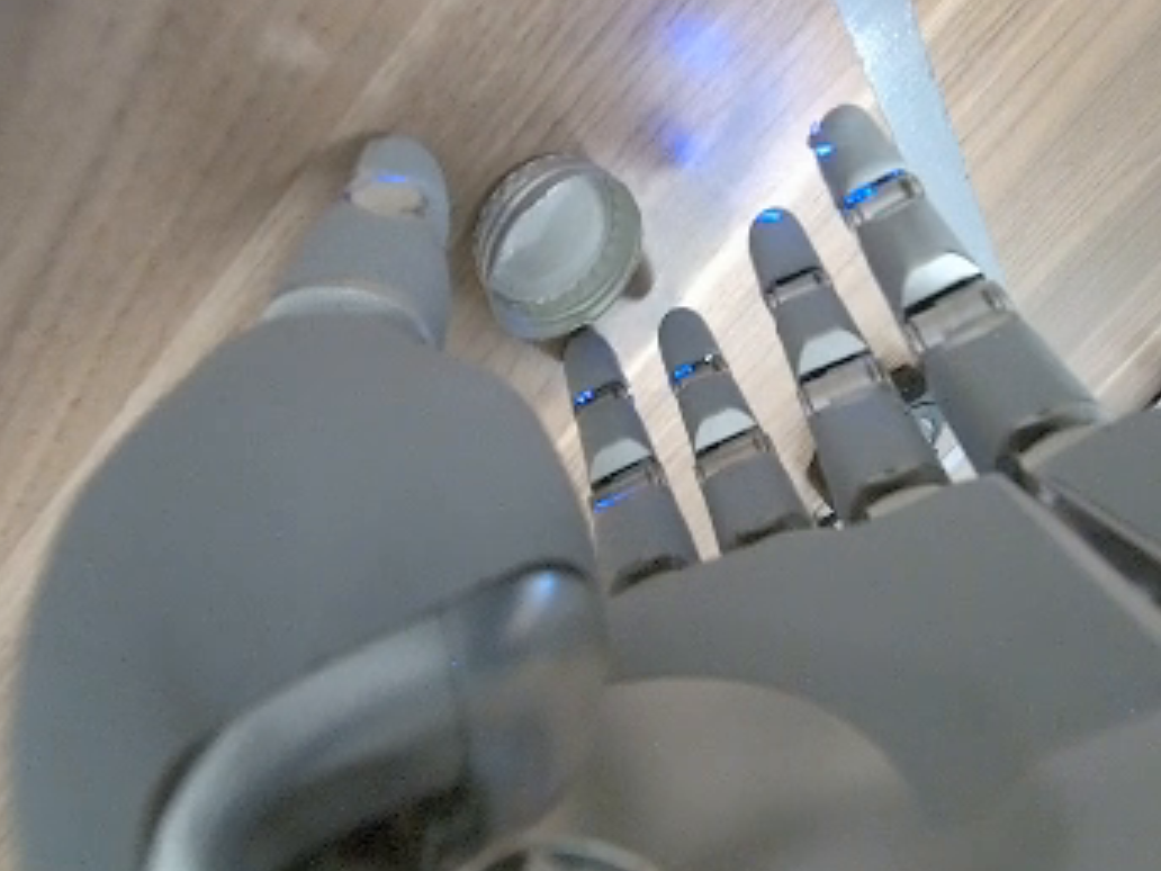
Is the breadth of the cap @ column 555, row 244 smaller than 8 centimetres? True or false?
true
